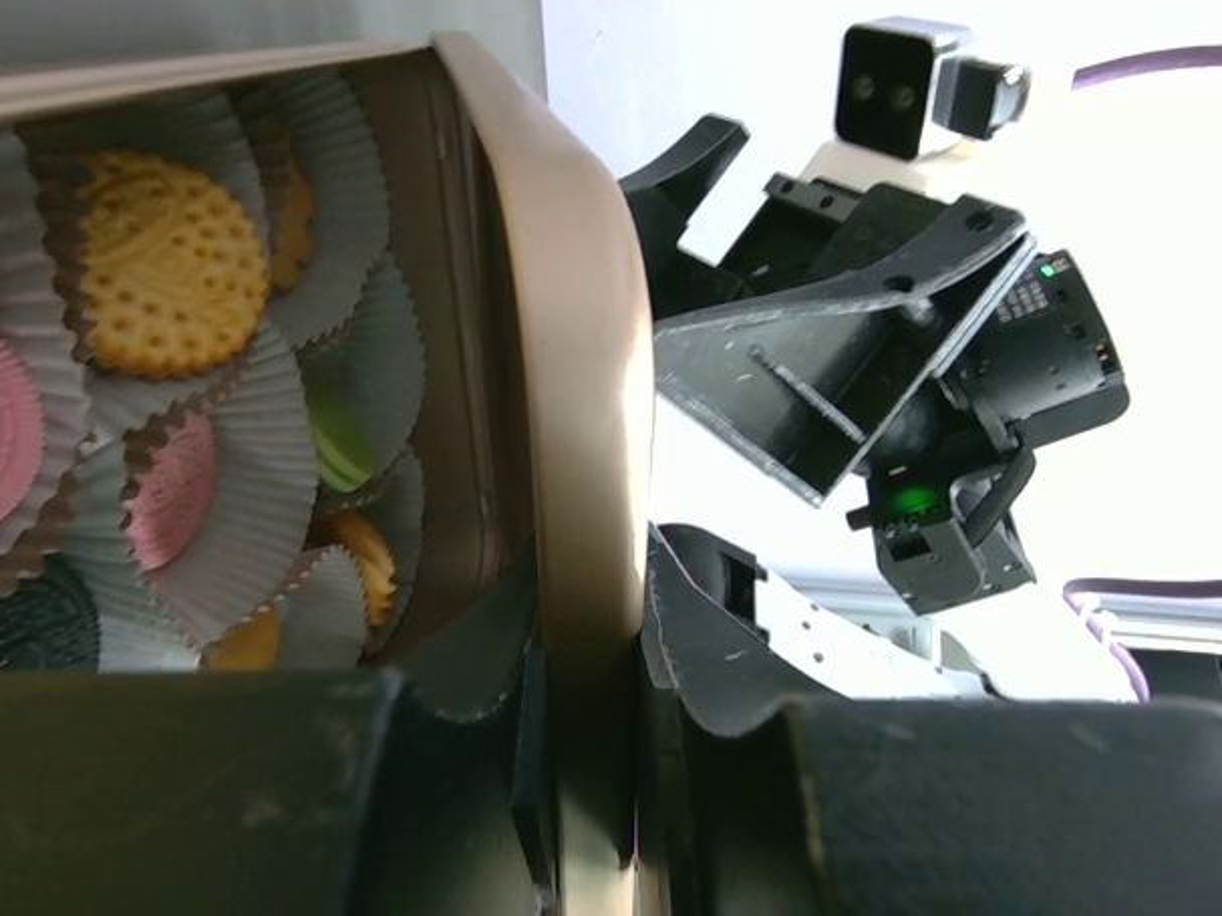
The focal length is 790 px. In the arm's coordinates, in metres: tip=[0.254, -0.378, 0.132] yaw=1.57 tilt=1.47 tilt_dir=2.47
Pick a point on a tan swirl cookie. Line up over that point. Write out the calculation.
Tan swirl cookie: pixel (174, 286)
Where the gripper would land: (174, 527)
Offset right in the picture ≈ -0.003 m
Offset up in the picture ≈ 0.050 m
Picture right, in the arm's axes = (cos(yaw), sin(yaw)) = (cos(1.57), sin(1.57)) = (0.001, 1.000)
Picture up, in the arm's axes = (-sin(yaw), cos(yaw)) = (-1.000, 0.001)
Move = offset right × picture right + offset up × picture up = -0.003 × (0.001, 1.000) + 0.050 × (-1.000, 0.001) = (-0.050, -0.003) m
Goal = tip + move = (0.254, -0.378) + (-0.050, -0.003) = (0.204, -0.381) m
Length of the move = √((-0.050)² + (-0.003)²) = 0.050 m
Lined up before moving (within 0.02 m)? 0.050 ≥ 0.02, so no
